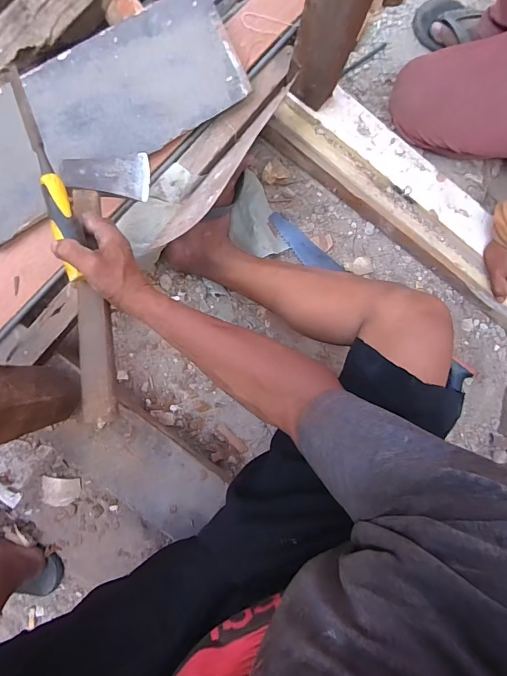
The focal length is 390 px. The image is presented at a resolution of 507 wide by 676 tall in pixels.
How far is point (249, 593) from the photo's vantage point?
16.29 inches

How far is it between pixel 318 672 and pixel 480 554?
11.2 cm

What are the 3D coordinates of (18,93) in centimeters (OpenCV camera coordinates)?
(-26.6, -27.8, 44.8)

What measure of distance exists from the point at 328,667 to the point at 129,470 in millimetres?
429

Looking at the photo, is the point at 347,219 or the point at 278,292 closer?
the point at 278,292

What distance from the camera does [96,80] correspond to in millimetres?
547

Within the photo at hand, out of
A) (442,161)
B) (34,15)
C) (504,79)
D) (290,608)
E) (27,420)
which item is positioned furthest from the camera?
(442,161)

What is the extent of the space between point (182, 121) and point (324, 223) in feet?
0.999

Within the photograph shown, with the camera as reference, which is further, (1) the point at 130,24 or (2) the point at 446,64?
(2) the point at 446,64

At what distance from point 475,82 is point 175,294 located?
595 mm

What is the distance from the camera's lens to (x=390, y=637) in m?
0.209

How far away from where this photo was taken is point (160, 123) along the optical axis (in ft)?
1.912

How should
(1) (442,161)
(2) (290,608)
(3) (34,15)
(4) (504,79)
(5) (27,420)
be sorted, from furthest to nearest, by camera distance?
(1) (442,161)
(4) (504,79)
(3) (34,15)
(5) (27,420)
(2) (290,608)

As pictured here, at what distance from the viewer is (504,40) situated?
23.01 inches

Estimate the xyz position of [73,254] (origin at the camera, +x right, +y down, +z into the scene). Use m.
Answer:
(-0.192, -0.089, 0.421)

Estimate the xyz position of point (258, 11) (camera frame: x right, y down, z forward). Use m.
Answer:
(0.009, -0.518, 0.626)

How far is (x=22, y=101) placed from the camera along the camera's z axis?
45.0 cm

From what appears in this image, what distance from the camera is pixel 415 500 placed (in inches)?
9.82

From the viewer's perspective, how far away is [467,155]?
2.256ft

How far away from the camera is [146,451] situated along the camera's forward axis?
0.590 m

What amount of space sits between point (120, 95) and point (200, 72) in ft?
0.402

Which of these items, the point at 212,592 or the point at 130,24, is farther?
the point at 130,24

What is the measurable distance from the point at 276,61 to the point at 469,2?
0.442 m
